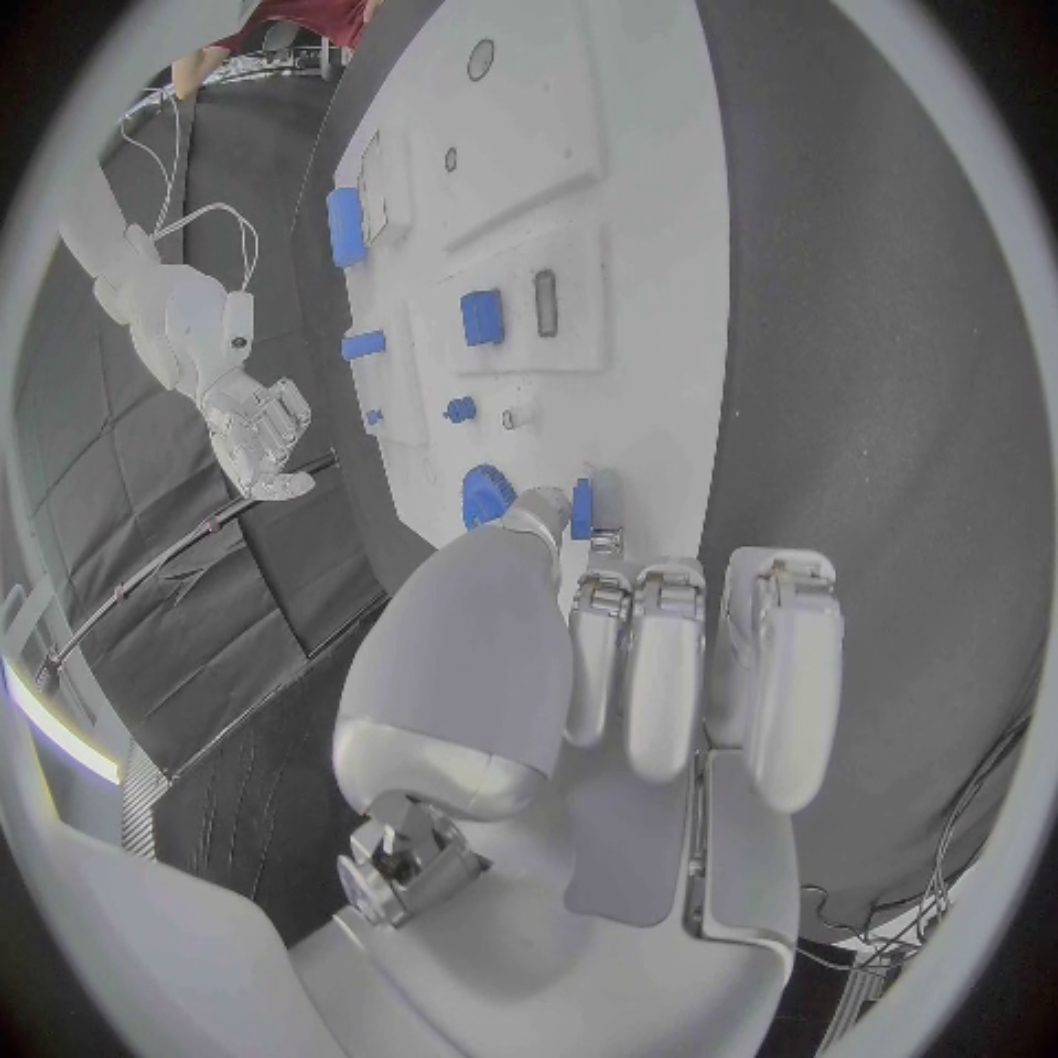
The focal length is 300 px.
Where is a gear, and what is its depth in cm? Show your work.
Pixel: (488, 497)
Endpoints: (462, 502), (509, 483)
Size in pixels = √((509 − 462)² + (502 − 483)²) = 51 px
Actual size ≈ 3.5 cm
Distance = focal length × actual size / size in pixels = 300 × 3.5 / 51 = 20.6 cm
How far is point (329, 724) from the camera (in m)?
0.758
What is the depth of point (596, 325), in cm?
11.2
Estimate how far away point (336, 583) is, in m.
1.094
